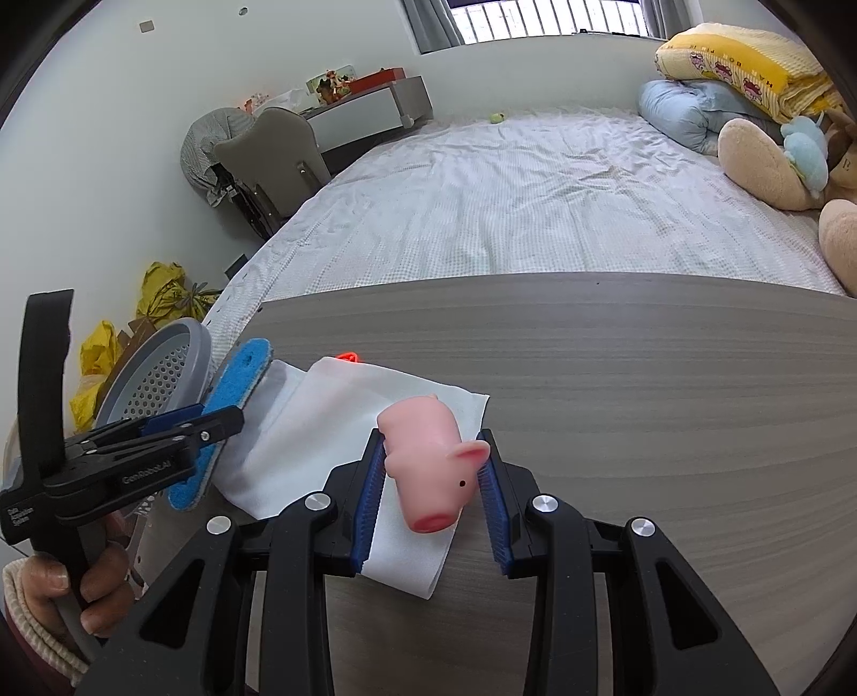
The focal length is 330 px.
Query: After rotating the image a quarter turn to the left, would the blue sponge at (242, 373) sit below or above the pink toy pig at (433, 467)?
Result: below
Query: If the gripper drifted off the pink toy pig at (433, 467) and ended up over the blue sponge at (242, 373), which way did it drift, left or right?
Result: left
